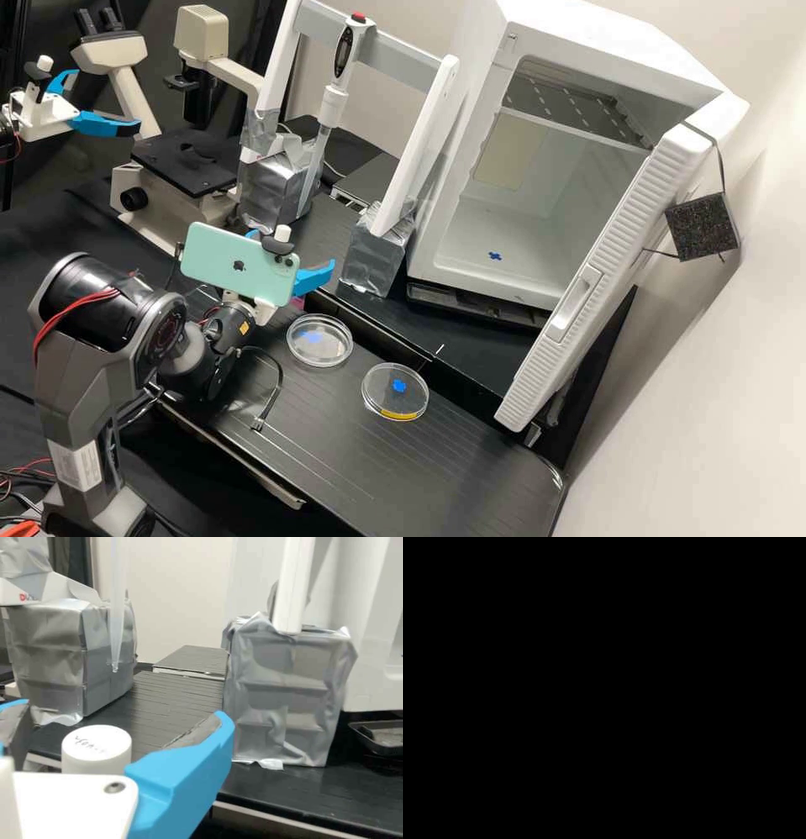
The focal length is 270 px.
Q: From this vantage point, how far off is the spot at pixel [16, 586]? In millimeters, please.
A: 265 mm
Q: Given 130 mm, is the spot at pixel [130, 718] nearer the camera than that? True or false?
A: false
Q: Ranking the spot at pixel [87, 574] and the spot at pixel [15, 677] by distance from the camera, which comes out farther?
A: the spot at pixel [87, 574]
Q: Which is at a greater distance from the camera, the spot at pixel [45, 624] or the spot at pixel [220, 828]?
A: the spot at pixel [45, 624]
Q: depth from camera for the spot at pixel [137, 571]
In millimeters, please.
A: 1026 mm
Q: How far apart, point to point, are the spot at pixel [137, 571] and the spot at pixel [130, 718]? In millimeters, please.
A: 874 mm
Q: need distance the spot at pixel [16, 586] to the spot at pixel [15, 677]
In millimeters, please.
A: 97 mm
